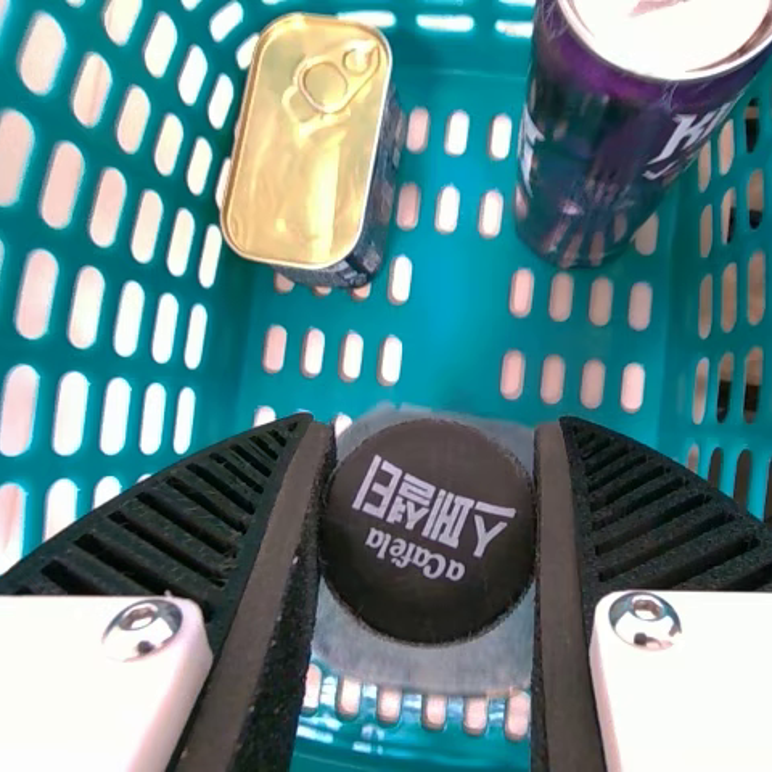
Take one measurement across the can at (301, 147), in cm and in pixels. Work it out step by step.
Physical size ≈ 6.6 cm
Endpoints: (236, 136), (398, 164)
Size in the image = sqrt((398 - 236)^2 + (164 - 136)^2) = 164 px
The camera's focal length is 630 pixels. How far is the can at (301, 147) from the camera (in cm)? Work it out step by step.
Distance from the camera = focal length * physical size / size in the image = 630 * 6.6 / 164 = 25.4 cm
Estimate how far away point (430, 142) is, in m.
0.294
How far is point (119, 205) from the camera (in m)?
0.210
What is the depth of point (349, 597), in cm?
10.5
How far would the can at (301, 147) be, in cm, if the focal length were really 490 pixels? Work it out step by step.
Distance from the camera = focal length * physical size / size in the image = 490 * 6.6 / 164 = 19.7 cm
